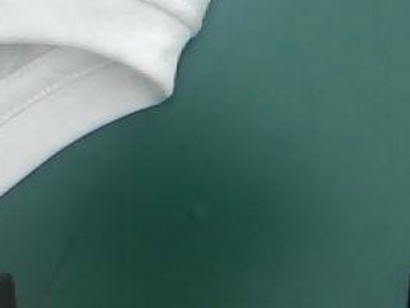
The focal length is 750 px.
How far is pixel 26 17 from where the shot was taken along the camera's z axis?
8.48 inches

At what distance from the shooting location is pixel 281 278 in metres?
0.23

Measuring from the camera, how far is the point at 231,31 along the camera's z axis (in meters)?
0.23

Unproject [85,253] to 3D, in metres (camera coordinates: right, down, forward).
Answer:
(-0.036, 0.030, 0.230)

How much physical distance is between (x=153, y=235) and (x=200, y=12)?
0.07 m

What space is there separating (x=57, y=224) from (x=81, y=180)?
15 millimetres

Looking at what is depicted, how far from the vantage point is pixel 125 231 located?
9.08 inches

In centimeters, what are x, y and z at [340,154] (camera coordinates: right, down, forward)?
(4.2, 0.0, 23.4)

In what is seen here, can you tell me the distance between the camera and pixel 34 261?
22.9 cm

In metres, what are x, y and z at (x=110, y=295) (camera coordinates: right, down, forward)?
(-0.029, 0.043, 0.231)

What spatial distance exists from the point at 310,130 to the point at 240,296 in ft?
0.18

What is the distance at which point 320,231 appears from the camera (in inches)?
9.20

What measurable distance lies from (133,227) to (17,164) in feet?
0.13

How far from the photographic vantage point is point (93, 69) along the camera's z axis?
22.3 cm

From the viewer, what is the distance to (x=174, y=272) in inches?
9.12

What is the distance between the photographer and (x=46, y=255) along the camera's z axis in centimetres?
22.9

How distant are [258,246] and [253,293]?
1.4 centimetres

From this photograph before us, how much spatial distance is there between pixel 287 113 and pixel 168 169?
4.1 cm
